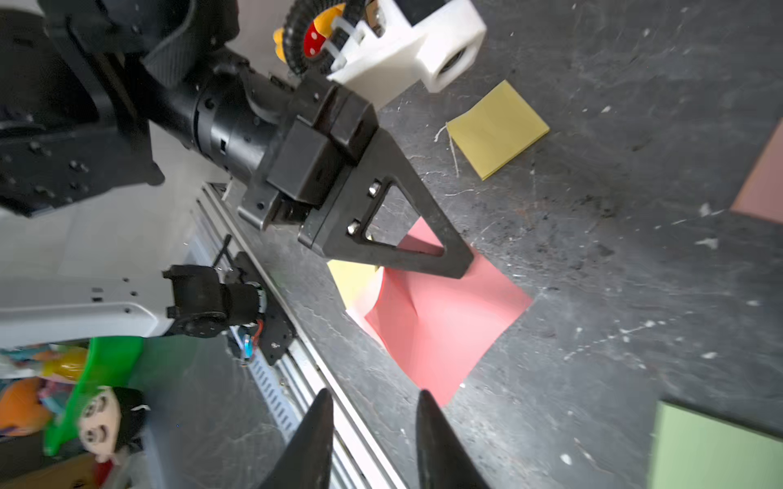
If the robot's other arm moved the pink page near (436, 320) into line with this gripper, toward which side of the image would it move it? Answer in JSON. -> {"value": "left"}
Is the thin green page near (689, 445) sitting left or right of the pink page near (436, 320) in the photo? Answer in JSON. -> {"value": "right"}
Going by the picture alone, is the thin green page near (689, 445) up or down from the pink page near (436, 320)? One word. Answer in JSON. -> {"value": "down"}
